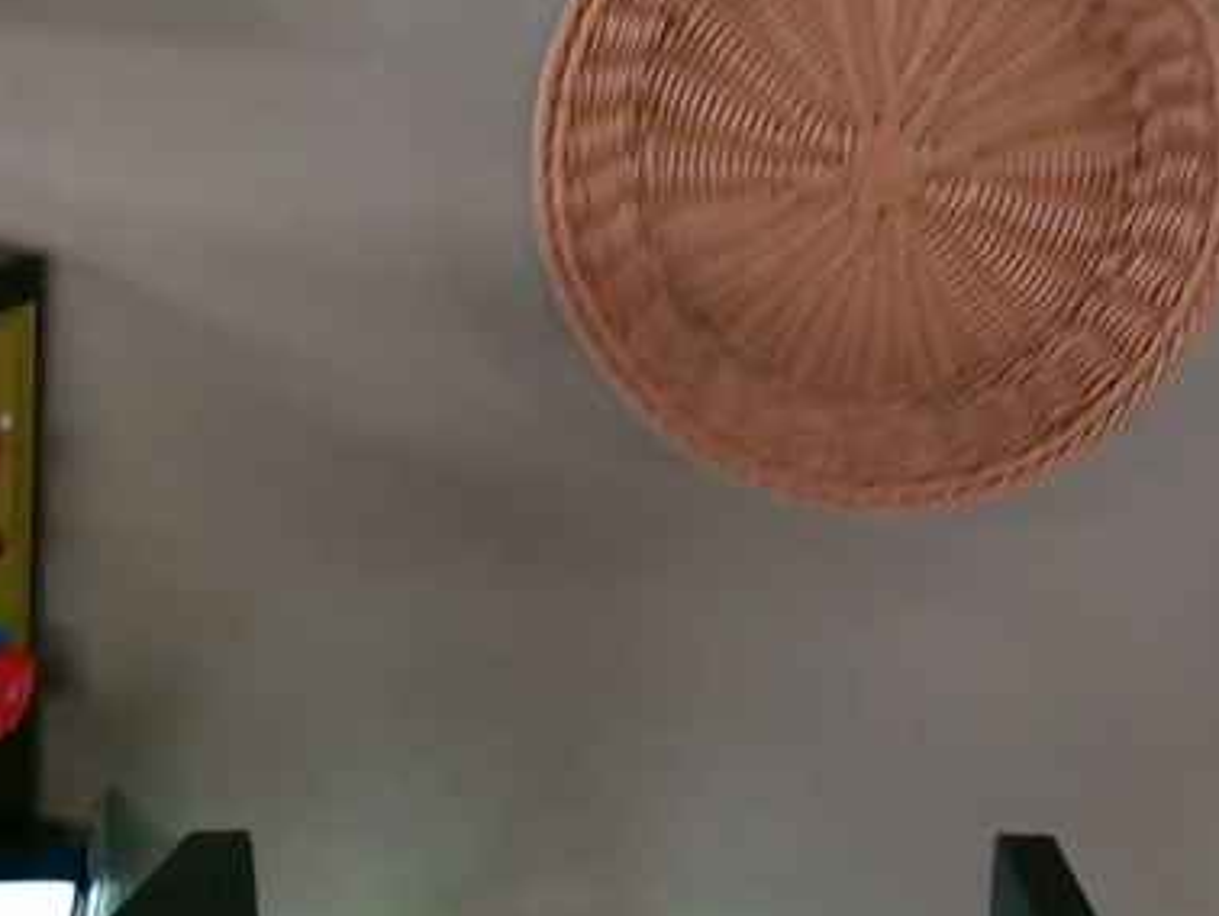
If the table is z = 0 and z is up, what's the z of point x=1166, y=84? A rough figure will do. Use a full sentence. Point x=1166, y=84 is 3 centimetres above the table.
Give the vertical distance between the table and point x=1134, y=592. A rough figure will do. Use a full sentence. Point x=1134, y=592 is 0 centimetres above the table.
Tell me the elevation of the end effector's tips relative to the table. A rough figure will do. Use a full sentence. To bring its tips level with the table, the hand must descend 44 centimetres.
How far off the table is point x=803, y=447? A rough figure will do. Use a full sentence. Measured up from the table, point x=803, y=447 is at 4 centimetres.
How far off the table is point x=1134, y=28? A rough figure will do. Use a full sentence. Relative to the table, the height of point x=1134, y=28 is 3 centimetres.
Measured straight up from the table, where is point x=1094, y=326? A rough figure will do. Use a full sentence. Point x=1094, y=326 is 3 centimetres above the table.
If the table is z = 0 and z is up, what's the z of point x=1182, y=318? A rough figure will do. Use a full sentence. Relative to the table, the height of point x=1182, y=318 is 6 centimetres.
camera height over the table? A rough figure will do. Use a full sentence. The lens's height over the table is 58 centimetres.
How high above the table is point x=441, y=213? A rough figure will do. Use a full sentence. Measured up from the table, point x=441, y=213 is at 0 centimetres.
